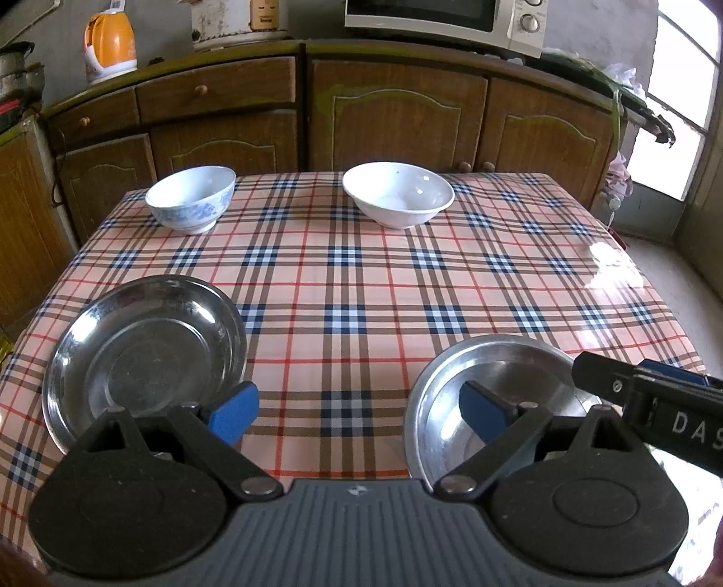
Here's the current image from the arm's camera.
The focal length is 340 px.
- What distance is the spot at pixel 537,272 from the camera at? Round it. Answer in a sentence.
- The camera is 0.40 m from the spot at pixel 537,272.
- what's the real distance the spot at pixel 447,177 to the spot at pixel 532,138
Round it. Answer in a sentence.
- I get 0.26 m.
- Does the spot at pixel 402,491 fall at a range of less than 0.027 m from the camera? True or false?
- false
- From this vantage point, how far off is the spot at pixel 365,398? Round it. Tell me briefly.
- Roughly 0.27 m.
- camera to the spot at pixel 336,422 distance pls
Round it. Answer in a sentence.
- I'd say 0.25 m.
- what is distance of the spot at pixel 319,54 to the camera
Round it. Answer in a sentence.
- Its depth is about 0.53 m.
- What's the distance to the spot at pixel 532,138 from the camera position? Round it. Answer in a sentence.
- It's 0.64 m away.
